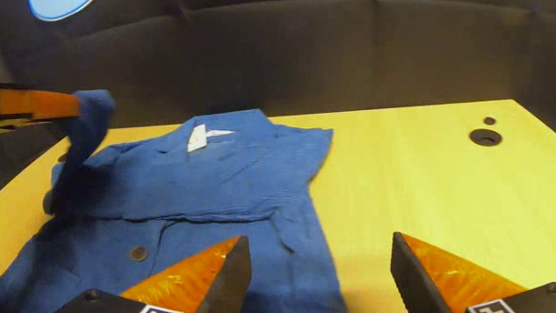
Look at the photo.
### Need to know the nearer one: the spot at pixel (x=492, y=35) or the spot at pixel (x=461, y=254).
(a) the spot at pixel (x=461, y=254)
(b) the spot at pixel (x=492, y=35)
(a) the spot at pixel (x=461, y=254)

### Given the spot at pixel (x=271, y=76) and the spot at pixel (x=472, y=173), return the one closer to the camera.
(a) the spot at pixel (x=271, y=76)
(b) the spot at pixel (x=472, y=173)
(b) the spot at pixel (x=472, y=173)

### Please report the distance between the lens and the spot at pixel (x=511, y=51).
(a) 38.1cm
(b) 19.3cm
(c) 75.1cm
(a) 38.1cm

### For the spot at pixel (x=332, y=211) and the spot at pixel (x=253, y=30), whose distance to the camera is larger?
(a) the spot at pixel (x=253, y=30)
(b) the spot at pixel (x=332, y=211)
(a) the spot at pixel (x=253, y=30)

